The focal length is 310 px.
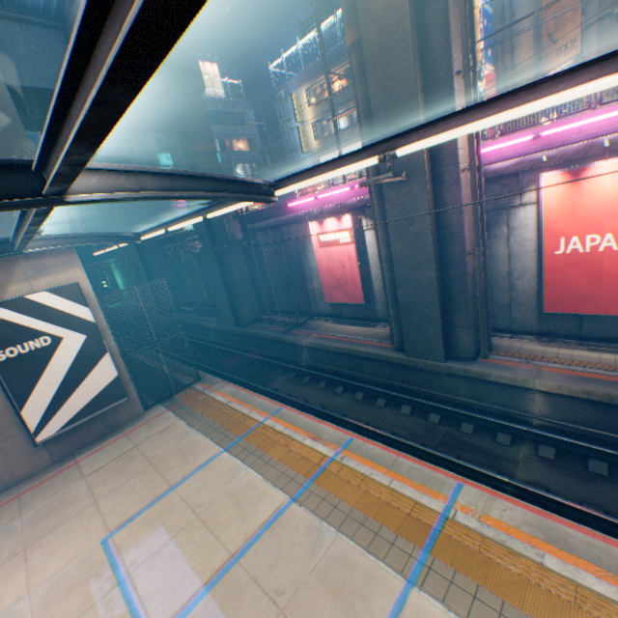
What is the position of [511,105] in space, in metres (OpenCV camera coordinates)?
(1.93, -1.93, 2.94)

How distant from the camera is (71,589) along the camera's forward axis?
614 centimetres

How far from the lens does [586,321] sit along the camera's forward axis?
33.2 ft

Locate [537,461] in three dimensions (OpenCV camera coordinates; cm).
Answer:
(594, 396, 804)

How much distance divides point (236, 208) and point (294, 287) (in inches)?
463

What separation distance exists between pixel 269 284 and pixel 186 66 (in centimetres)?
1275

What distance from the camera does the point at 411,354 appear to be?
39.3 ft

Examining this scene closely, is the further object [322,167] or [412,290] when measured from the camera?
[412,290]

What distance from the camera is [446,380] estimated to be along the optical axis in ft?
36.8

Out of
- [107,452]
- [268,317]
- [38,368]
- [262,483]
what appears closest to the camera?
[262,483]

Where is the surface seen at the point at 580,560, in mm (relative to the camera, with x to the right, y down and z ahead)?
(4282, 3962, 4867)

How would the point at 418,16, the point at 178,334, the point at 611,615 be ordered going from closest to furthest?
the point at 611,615 → the point at 418,16 → the point at 178,334

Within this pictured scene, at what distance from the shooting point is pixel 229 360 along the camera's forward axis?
62.1ft

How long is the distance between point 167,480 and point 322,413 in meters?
5.44

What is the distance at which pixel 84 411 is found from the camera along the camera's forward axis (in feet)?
33.4

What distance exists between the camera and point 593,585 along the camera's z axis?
4.54 m

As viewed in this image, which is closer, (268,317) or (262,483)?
(262,483)

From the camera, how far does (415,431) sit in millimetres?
9977

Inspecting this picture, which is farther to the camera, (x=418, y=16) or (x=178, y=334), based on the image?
(x=178, y=334)

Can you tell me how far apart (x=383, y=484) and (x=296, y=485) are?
2048 mm

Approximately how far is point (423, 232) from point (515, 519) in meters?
7.70

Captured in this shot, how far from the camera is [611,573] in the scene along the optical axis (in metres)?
4.64

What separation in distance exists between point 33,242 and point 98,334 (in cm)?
328
